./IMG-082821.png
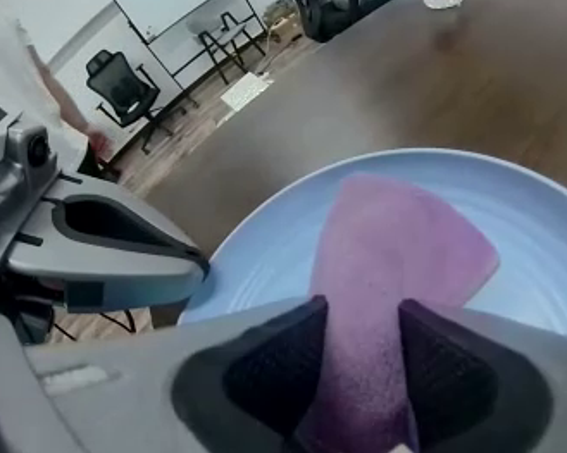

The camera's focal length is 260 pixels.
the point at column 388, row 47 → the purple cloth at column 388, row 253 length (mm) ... 286
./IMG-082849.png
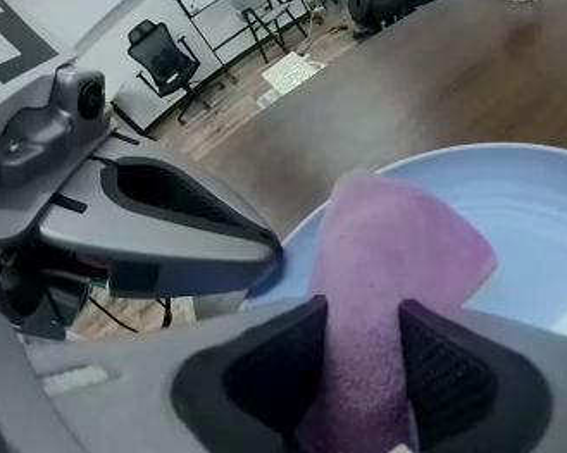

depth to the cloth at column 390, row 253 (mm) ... 106
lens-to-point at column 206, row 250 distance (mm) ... 119
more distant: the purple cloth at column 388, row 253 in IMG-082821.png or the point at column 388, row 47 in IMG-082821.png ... point at column 388, row 47 in IMG-082821.png
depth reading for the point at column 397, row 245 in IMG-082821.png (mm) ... 107
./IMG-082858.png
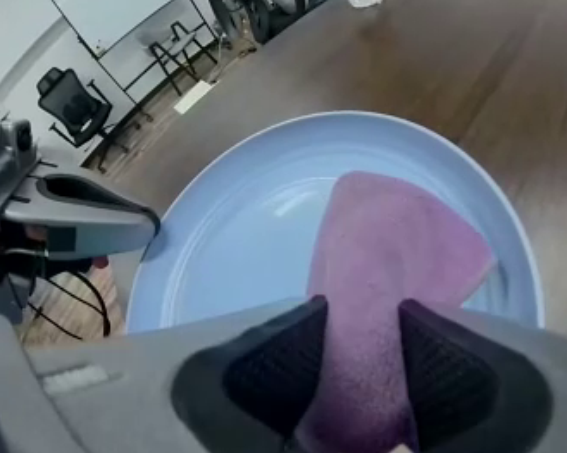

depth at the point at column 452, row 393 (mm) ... 64
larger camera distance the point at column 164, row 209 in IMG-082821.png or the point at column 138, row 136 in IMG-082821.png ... point at column 138, row 136 in IMG-082821.png
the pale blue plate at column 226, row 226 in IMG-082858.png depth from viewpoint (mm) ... 219
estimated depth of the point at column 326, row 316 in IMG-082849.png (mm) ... 108
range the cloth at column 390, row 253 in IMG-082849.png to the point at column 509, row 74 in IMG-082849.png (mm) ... 208
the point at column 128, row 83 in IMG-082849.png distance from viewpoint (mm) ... 2927
